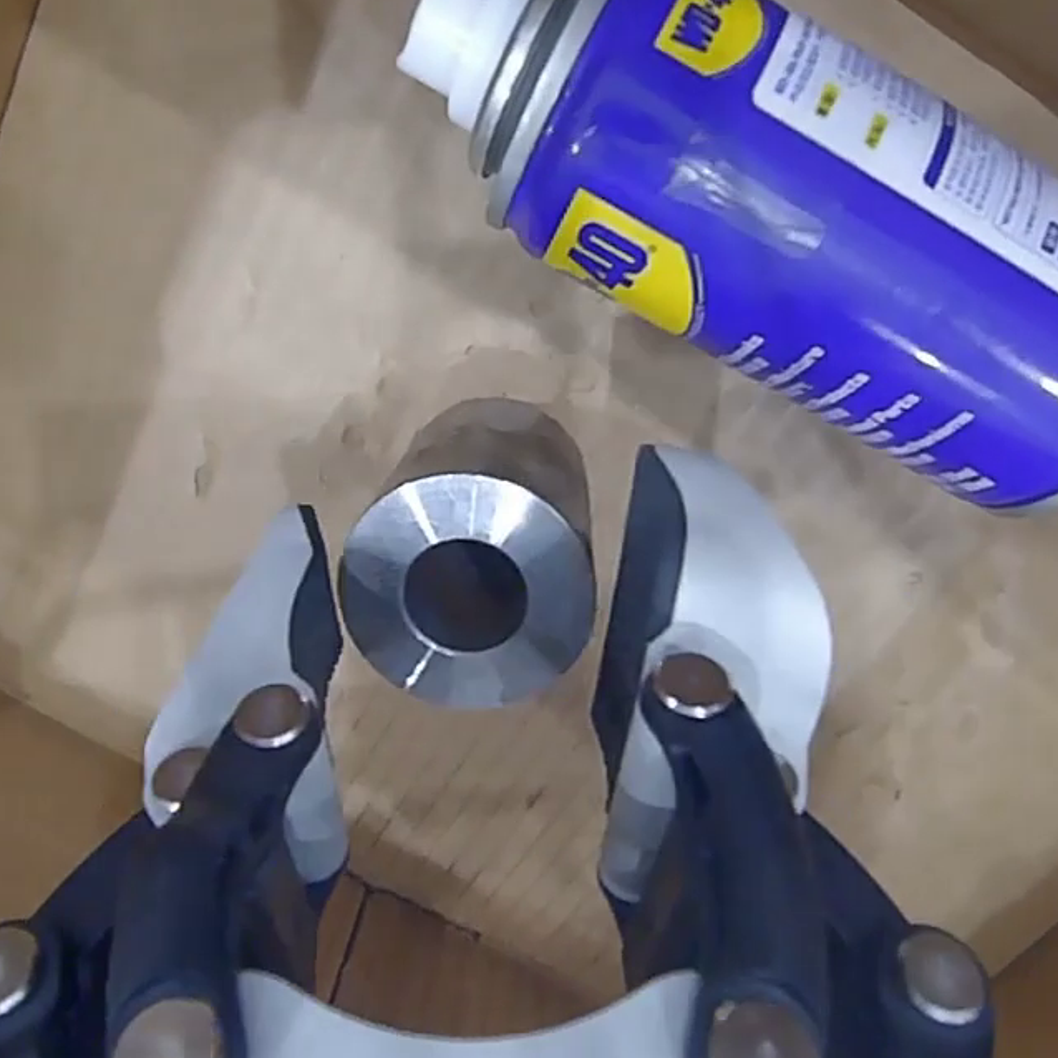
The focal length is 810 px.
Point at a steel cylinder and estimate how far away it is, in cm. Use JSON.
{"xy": [460, 589], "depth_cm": 10.7}
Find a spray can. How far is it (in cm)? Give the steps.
Pixel: (846, 244)
Edge pixels: (709, 353), (879, 60)
Size in pixels = sqrt((879 - 709)^2 + (353 - 60)^2) = 339 px
Real size ≈ 4.7 cm
Distance from the camera = focal length * real size / size in pixels = 810 * 4.7 / 339 = 11.2 cm
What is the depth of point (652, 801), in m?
0.081
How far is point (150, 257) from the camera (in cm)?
16.0
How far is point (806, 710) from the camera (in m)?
0.090
